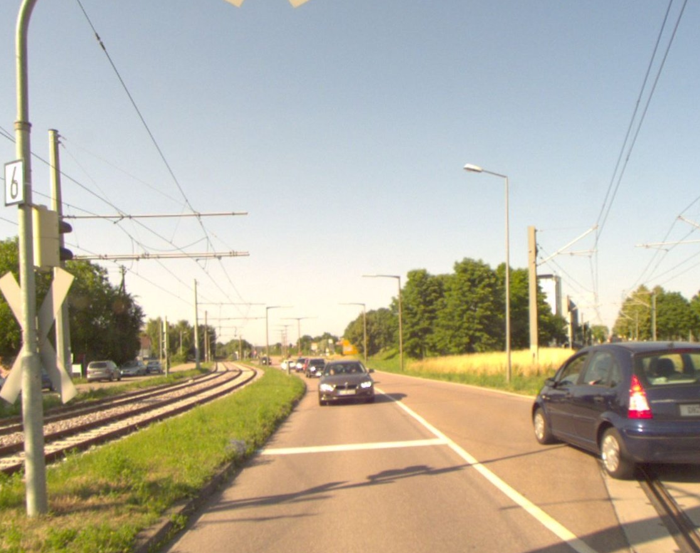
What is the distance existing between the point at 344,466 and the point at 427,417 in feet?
19.5

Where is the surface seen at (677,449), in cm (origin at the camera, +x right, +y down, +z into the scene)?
(284, 149, 471)

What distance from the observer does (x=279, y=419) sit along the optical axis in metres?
13.6

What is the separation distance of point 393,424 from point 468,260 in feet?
155

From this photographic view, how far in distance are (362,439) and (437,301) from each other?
55410 millimetres

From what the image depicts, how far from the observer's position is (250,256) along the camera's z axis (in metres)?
24.3

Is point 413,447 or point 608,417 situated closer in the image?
point 608,417

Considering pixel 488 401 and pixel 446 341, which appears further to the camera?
pixel 446 341

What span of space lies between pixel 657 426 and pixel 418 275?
59.7m

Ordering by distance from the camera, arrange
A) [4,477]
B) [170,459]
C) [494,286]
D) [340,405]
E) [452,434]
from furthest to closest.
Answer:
[494,286] > [340,405] > [452,434] > [4,477] > [170,459]

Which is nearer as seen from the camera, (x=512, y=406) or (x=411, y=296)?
(x=512, y=406)

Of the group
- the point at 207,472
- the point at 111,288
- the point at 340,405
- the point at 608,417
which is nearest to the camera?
the point at 608,417

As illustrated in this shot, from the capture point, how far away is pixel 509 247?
2281cm

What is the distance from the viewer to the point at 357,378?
18068 mm

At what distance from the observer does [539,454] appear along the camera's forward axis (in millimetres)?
8309

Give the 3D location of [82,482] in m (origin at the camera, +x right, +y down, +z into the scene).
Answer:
(-3.37, 2.60, 6.99)

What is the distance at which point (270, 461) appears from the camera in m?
9.08

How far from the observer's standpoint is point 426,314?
62283mm

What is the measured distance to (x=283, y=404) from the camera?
16.9m

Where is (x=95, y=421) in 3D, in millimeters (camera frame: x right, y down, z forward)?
(-7484, 4285, 16601)

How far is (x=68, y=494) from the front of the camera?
635cm

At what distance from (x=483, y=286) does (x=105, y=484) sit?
5312 centimetres

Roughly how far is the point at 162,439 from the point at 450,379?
21.9 metres
